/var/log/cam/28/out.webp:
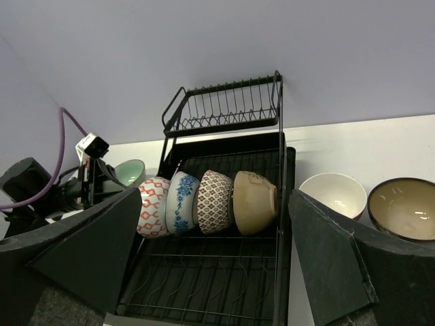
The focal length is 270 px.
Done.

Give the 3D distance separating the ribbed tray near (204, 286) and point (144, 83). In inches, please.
23.1 in.
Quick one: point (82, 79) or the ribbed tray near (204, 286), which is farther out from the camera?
Point (82, 79).
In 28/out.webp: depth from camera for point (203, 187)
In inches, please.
17.7 in.
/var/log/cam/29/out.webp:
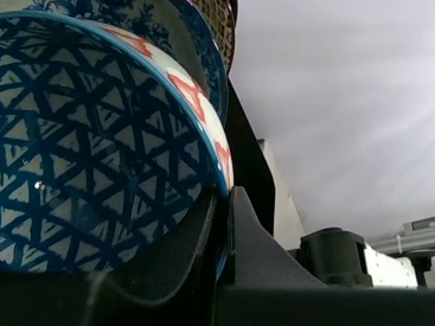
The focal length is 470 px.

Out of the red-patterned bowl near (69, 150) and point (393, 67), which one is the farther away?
Point (393, 67).
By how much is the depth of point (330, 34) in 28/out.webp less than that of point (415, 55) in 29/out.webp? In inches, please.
5.6 in.
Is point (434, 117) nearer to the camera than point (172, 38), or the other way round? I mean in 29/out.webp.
Point (172, 38).
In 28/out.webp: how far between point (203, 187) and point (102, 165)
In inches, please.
8.1 in.
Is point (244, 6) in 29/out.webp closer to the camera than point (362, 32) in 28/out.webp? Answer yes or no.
No.
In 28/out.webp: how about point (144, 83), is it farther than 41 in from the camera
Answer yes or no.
No.
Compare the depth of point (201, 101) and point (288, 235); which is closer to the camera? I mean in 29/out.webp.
Point (201, 101).
